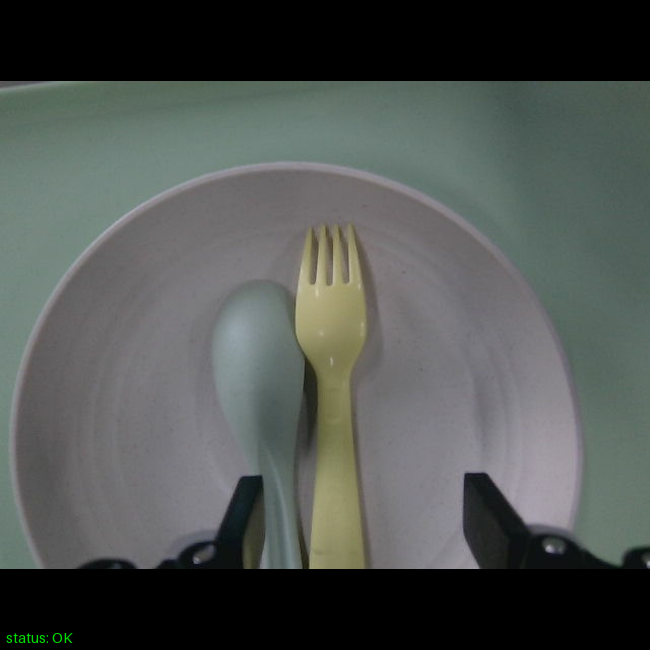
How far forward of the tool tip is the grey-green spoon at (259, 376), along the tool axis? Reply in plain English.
In the gripper's forward direction, the gap from the tips to the grey-green spoon at (259, 376) measures 1.3cm.
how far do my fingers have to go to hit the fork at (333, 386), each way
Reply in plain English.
Your fingertips get to the fork at (333, 386) if you move the hand 1.0cm left, 3.3cm up and 2.1cm forward.
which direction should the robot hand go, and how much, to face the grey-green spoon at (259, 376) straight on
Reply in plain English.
For the TCP to aim directly at the grey-green spoon at (259, 376), the required in-plane correction is 3.6cm left and 3.9cm up.
